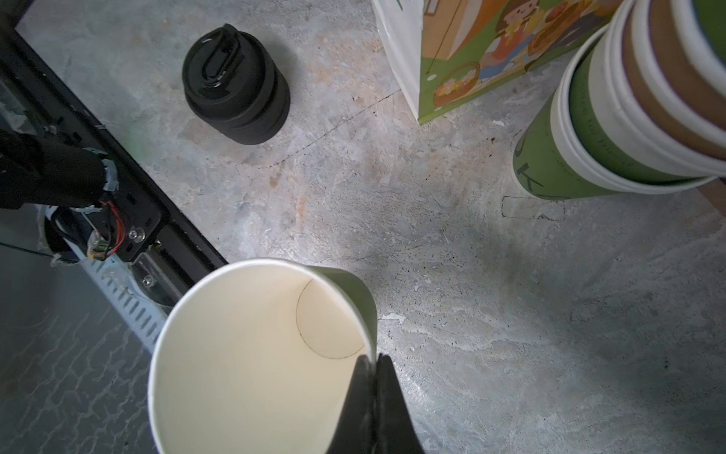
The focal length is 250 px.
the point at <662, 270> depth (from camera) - 22.6cm.
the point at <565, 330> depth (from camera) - 23.3cm.
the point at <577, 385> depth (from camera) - 22.9cm.
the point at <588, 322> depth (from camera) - 23.1cm.
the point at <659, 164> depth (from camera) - 10.9cm.
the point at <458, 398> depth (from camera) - 24.1cm.
